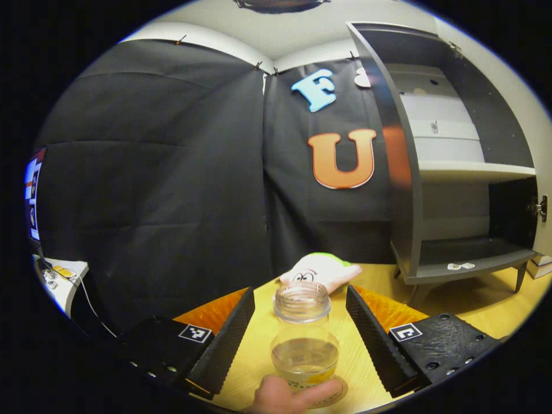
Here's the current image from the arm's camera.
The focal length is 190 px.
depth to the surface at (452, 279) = 6 inches
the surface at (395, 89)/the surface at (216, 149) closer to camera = the surface at (395, 89)
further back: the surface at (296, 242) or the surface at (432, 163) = the surface at (296, 242)
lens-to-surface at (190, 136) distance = 26 inches
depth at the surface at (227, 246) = 29 inches
